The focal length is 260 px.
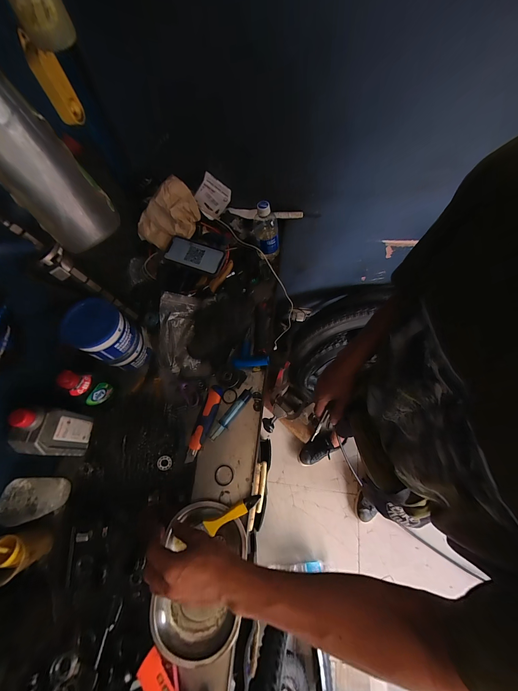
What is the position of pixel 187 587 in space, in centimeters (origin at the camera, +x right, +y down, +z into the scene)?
(-9.3, 31.5, 33.5)

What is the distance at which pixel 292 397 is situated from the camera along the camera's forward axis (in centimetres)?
133.4

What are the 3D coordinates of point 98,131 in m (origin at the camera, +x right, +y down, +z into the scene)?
(-0.369, -0.491, 0.591)

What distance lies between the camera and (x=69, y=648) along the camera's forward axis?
0.439 m

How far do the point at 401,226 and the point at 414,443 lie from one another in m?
0.684

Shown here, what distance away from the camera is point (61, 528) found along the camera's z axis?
1.641 feet

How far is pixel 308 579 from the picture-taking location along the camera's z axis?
13.29 inches

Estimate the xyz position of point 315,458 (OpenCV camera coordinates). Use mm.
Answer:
(278, 554, 1267)

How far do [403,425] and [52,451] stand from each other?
1.929ft

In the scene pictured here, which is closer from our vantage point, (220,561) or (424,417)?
(424,417)

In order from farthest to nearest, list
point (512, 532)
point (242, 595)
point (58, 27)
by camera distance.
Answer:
point (242, 595) > point (58, 27) > point (512, 532)

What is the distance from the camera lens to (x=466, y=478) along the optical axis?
21.9 centimetres

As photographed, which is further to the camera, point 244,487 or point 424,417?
point 244,487

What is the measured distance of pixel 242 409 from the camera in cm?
58.3

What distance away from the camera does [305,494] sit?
4.168ft

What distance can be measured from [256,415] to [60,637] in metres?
0.501

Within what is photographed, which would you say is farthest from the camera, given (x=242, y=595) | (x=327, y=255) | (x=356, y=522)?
(x=356, y=522)

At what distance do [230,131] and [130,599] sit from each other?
3.189ft

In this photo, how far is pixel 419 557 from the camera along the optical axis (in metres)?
1.158

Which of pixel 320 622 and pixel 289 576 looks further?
pixel 289 576

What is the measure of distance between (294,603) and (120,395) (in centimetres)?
49.4

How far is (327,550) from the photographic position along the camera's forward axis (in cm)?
117.6

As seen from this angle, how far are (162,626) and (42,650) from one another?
216 millimetres
